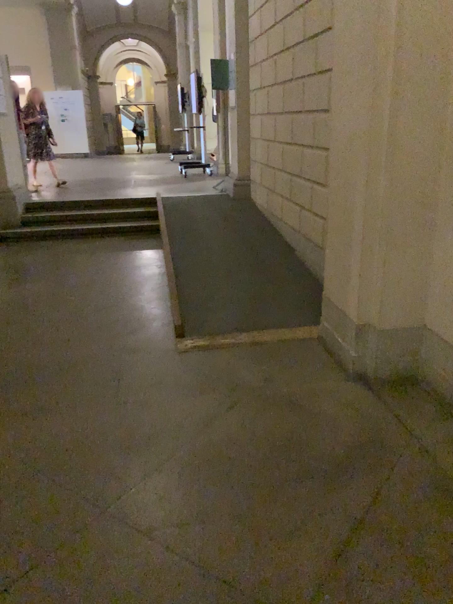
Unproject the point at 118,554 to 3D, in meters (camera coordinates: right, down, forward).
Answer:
(-0.37, 0.90, 1.75)

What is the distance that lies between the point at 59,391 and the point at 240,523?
4.67ft

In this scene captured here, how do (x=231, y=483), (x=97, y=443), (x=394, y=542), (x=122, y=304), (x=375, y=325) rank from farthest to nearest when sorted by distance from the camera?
(x=122, y=304) → (x=375, y=325) → (x=97, y=443) → (x=231, y=483) → (x=394, y=542)

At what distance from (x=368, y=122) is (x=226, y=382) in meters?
1.58

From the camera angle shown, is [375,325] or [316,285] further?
[316,285]

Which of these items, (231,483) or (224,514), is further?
(231,483)

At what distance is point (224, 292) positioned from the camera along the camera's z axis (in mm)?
4109

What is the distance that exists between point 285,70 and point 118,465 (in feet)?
13.2

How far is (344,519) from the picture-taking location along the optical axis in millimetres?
1874

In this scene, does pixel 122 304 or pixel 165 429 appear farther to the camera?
pixel 122 304

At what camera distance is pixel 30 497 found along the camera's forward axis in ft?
6.66

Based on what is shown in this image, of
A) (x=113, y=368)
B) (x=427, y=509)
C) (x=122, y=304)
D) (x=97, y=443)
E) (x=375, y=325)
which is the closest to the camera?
(x=427, y=509)

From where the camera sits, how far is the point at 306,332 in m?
3.44

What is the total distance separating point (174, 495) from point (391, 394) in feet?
4.30

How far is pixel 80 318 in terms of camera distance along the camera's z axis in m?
3.89

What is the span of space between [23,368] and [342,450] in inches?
78.8

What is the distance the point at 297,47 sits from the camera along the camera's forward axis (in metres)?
4.40

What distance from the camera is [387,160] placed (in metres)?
2.49

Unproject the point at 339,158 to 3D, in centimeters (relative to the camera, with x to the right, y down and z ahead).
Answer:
(63, -76, 279)

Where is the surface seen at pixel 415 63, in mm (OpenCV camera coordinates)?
(875, -1068, 2318)

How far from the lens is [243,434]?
2398mm

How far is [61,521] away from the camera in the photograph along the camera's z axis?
1.90m

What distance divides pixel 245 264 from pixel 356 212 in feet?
6.59
